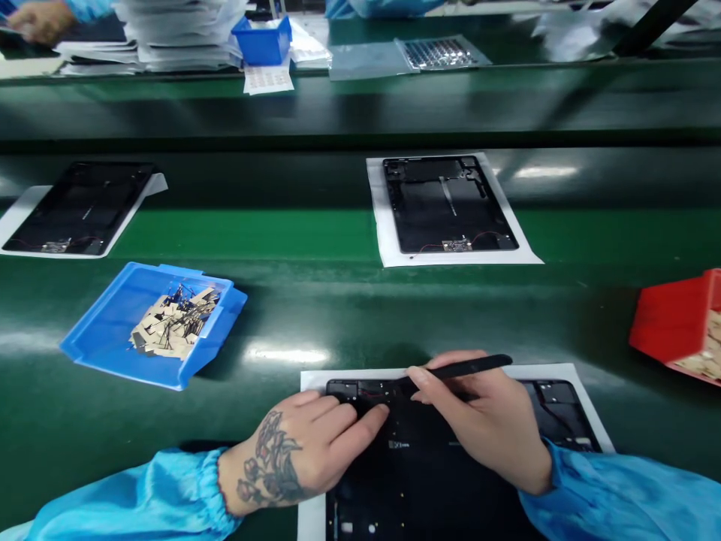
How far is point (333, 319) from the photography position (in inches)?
11.03

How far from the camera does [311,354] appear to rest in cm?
25.9

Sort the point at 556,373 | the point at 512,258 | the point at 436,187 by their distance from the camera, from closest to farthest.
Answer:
the point at 556,373 → the point at 512,258 → the point at 436,187

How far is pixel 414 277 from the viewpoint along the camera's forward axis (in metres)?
0.314

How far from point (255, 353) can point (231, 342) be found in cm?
3.5

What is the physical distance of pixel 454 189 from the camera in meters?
0.398

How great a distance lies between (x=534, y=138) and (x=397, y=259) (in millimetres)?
903

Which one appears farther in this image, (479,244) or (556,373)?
(479,244)

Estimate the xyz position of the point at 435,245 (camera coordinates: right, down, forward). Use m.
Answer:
(0.102, -0.046, 0.345)

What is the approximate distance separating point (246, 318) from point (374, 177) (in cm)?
34.6

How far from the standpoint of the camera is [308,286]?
0.298 m

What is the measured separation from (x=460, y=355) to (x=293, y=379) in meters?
0.167

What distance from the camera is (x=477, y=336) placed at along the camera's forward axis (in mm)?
286

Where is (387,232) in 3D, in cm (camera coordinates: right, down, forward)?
(3.8, -7.3, 35.1)

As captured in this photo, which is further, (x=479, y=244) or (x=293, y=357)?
(x=479, y=244)

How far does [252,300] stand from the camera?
284mm

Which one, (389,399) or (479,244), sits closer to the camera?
(389,399)

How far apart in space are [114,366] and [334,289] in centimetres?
25.3

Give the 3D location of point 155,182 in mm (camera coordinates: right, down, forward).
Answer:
(-349, -199, 361)

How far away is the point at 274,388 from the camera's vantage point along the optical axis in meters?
0.240

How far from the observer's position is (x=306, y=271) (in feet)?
1.006

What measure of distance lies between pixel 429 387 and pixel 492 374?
0.048 meters

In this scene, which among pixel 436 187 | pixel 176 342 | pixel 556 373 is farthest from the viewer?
pixel 436 187
